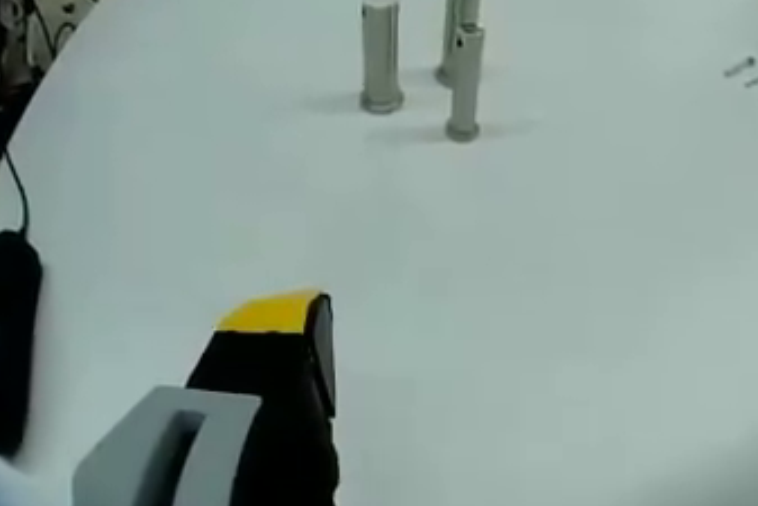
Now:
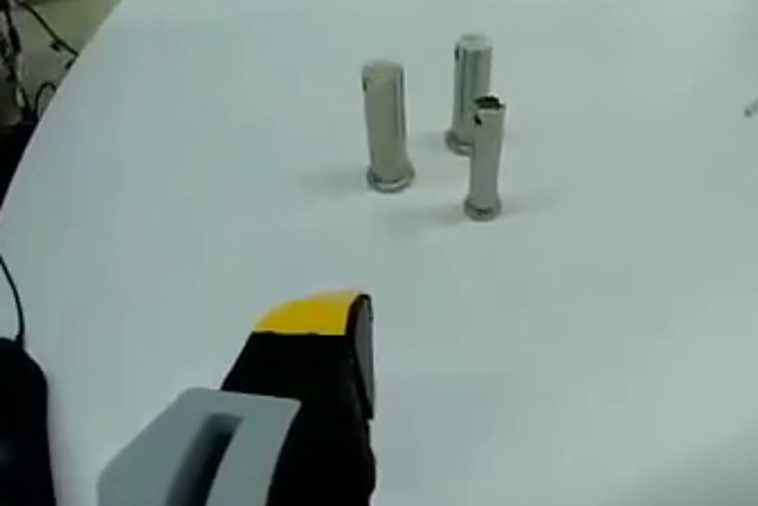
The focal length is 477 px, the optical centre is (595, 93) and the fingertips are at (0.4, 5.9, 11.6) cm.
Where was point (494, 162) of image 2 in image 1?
[474, 87]
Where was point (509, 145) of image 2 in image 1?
[491, 77]
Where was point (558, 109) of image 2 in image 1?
[544, 55]
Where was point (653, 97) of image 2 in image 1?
[638, 53]
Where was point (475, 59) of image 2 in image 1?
out of view
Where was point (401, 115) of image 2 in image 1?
[394, 44]
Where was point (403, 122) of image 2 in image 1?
[396, 50]
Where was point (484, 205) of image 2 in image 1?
[464, 128]
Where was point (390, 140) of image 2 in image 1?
[383, 67]
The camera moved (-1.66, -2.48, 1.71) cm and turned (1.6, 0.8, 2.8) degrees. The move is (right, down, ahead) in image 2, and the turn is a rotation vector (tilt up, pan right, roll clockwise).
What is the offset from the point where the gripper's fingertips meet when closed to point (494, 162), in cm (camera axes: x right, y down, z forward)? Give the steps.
Same point in image 1: (474, 87)
Lens distortion: small
Without the rotation = (474, 87) rotated by (-1.6, -0.8, -2.8) degrees = (467, 106)
Shift in y = 106 - 162 = -56 px
Pixels from centre = 106 - 93 = 13 px
Depth = (focal length * move down - pixels from centre * move ahead) / shift = (477 * (-2.48) - 13 * 1.71) / (-56) = (-1182.96 - 22.23) / (-56) = -1205.19 / (-56) = 21.5 cm
Right of the camera = (x - centre x) * depth / focal length = (494 - 595) * 21.5 / 477 = -4.6 cm
Down from the camera = (y - centre y) * depth / focal length = (162 - 93) * 21.5 / 477 = 3.1 cm
Offset = (right, down, depth) - fingertips = (-4.6, 3.1, 21.5) - (0.4, 5.9, 11.6) = (-5.0, -2.8, 9.9) cm
Between the fingers? no
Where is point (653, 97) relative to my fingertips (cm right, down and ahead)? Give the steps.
Same point in image 1: (638, 53)
Lens distortion: small
Without the rotation = (638, 53) rotated by (-1.6, -0.8, -2.8) degrees = (630, 65)
Shift in y = 65 - 97 = -32 px
Pixels from centre = 65 - 93 = -28 px
Depth = (focal length * move down - pixels from centre * move ahead) / shift = (477 * (-2.48) - (-28) * 1.71) / (-32) = (-1182.96 - (-47.88)) / (-32) = -1135.08 / (-32) = 35.5 cm
Right of the camera = (x - centre x) * depth / focal length = (653 - 595) * 35.5 / 477 = 4.3 cm
Down from the camera = (y - centre y) * depth / focal length = (97 - 93) * 35.5 / 477 = 0.3 cm
Offset = (right, down, depth) - fingertips = (4.3, 0.3, 35.5) - (0.4, 5.9, 11.6) = (3.9, -5.6, 23.9) cm
Between the fingers? no
